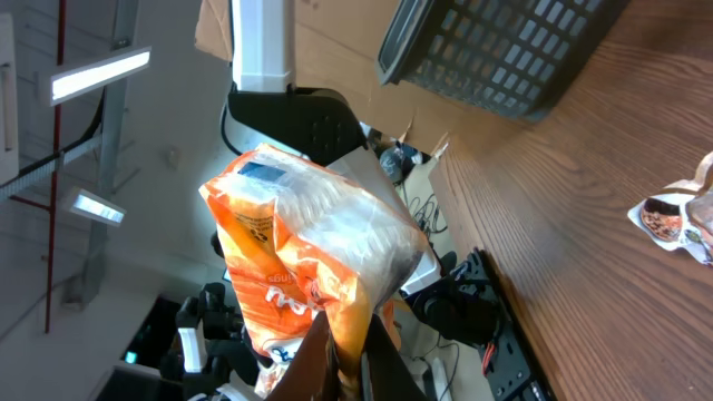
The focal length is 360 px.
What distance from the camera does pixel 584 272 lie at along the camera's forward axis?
1.395ft

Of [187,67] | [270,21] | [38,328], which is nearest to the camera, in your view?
[270,21]

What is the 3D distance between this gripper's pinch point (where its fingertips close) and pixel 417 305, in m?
0.364

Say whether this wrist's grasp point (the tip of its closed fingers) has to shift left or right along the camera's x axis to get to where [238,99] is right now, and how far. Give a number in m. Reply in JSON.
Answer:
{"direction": "left", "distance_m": 0.104}

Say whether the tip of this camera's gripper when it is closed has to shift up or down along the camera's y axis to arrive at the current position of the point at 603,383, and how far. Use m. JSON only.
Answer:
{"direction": "down", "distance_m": 0.150}

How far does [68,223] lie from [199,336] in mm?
2873

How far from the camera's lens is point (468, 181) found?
77.7 centimetres

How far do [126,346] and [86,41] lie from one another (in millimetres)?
3174

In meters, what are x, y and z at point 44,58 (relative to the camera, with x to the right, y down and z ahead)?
(-1.787, -0.811, 2.067)

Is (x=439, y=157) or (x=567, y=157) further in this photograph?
(x=439, y=157)

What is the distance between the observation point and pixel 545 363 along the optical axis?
0.429 meters

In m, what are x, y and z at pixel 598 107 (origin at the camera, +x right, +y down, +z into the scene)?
(0.347, -0.129, 0.506)

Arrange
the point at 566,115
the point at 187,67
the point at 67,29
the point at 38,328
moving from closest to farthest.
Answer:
the point at 566,115 < the point at 67,29 < the point at 187,67 < the point at 38,328

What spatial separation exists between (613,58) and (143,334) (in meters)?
4.719

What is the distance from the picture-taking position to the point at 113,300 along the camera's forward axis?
13.050 feet

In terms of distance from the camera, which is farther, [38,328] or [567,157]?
[38,328]

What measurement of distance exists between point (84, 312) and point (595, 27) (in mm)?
4926

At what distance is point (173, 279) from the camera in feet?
12.695

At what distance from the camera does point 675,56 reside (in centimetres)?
42.3

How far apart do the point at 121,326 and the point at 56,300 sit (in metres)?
0.695

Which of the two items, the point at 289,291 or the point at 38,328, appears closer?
the point at 289,291

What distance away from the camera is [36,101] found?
214.4 cm

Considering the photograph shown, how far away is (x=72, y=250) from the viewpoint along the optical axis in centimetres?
333.3

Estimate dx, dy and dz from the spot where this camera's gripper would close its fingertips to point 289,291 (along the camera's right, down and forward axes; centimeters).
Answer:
(-1.9, -0.7, 1.4)

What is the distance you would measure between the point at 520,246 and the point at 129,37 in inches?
114.77

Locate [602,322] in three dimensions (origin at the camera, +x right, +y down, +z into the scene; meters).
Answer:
(0.266, 0.132, 0.382)

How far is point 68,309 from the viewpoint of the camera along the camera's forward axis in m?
3.763
